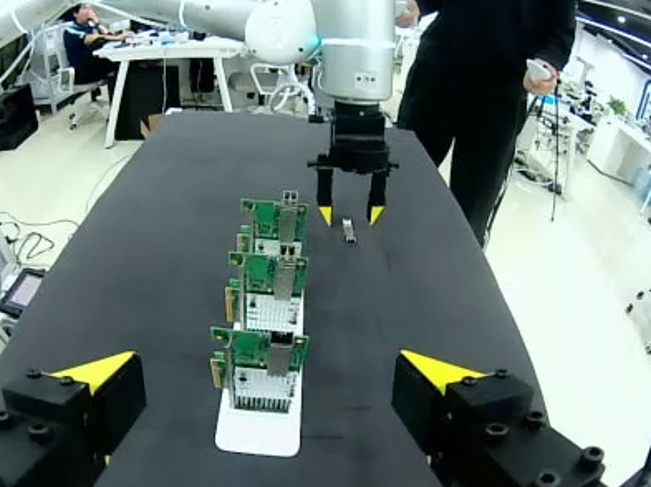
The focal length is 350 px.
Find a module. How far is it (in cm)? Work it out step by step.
Position in the image: (257, 366)
Edges: (210, 366), (298, 375)
Size in the image = sqrt((298 - 210)**2 + (375 - 366)**2) = 88 px
Real size ~ 6.7 cm
Depth = focal length * real size / size in the image = 350 * 6.7 / 88 = 26.6 cm
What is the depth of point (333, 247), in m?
0.513
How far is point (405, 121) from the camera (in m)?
1.076
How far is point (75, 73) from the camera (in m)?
2.540
